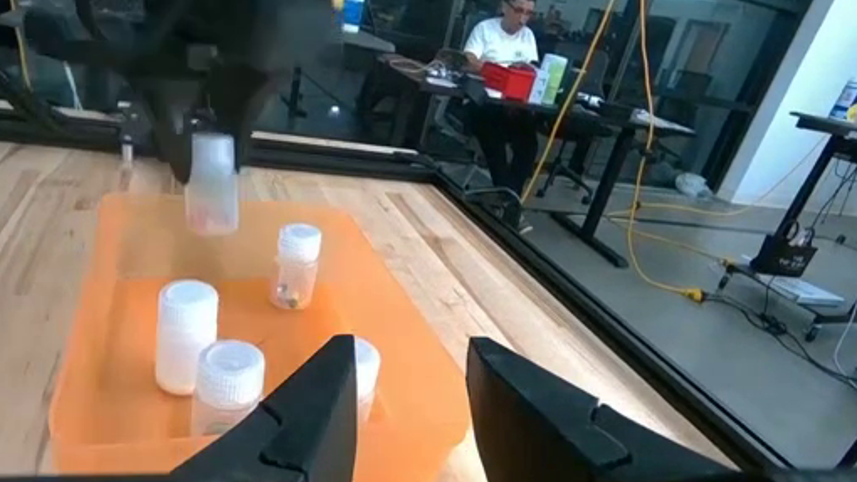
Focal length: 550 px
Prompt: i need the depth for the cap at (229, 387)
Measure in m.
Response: 0.249 m

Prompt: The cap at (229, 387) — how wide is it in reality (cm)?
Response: 2.9 cm

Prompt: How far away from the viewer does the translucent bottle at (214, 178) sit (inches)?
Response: 13.9 in

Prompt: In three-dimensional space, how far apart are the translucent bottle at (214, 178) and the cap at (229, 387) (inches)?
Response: 6.1 in

